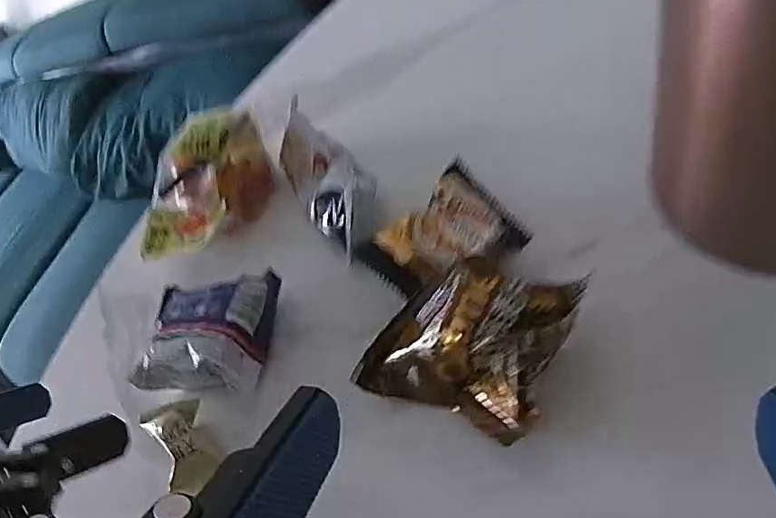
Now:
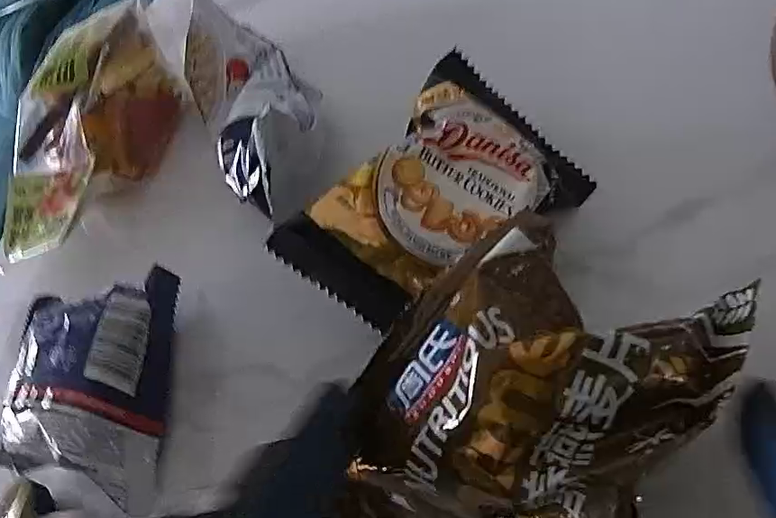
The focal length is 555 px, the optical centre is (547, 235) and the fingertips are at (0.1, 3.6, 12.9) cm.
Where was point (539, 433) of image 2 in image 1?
[481, 318]
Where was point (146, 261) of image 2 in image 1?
[261, 266]
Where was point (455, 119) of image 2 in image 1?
[455, 195]
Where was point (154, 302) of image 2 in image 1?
[269, 286]
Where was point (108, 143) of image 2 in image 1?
[229, 195]
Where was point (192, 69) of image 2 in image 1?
[287, 157]
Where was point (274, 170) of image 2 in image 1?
[354, 218]
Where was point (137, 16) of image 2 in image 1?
[250, 116]
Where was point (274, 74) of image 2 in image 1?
[346, 165]
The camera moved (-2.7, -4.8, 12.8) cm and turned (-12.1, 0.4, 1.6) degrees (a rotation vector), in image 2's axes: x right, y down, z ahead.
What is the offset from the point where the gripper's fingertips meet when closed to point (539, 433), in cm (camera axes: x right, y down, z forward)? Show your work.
Same point in image 1: (481, 318)
Lens distortion: small
Without the rotation = (481, 318) rotated by (12.1, -0.4, -1.6) degrees = (478, 202)
Disparity in y = 202 - 433 = -231 px
Pixels from centre = 202 - 235 = -33 px
Depth = (focal length * move down - pixels from centre * move ahead) / disparity = (555 * (-4.8) - (-33) * 12.8) / (-231) = (-2664 - (-422.4)) / (-231) = -2241.6 / (-231) = 9.7 cm
Right of the camera ≈ -0.2 cm
Down from the camera ≈ 3.6 cm
Offset = (right, down, depth) - fingertips = (-0.2, 3.6, 9.7) - (0.1, 3.6, 12.9) = (-0.3, 0.0, -3.2) cm
Between the fingers? maybe
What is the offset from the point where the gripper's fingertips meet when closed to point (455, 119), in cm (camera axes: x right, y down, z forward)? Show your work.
Same point in image 1: (455, 195)
Lens distortion: small
Without the rotation = (455, 195) rotated by (12.1, -0.4, -1.6) degrees = (445, 76)
Disparity in y = 76 - 119 = -43 px
Pixels from centre = 76 - 235 = -159 px
Depth = (focal length * move down - pixels from centre * move ahead) / disparity = (555 * (-4.8) - (-159) * 12.8) / (-43) = (-2664 - (-2035.2)) / (-43) = -628.8 / (-43) = 14.6 cm
Right of the camera = (x - centre x) * depth / focal length = (455 - 547) * 14.6 / 555 = -2.4 cm
Down from the camera = (y - centre y) * depth / focal length = (119 - 235) * 14.6 / 555 = -3.1 cm
Offset = (right, down, depth) - fingertips = (-2.4, -3.1, 14.6) - (0.1, 3.6, 12.9) = (-2.5, -6.7, 1.7) cm
Between the fingers? no
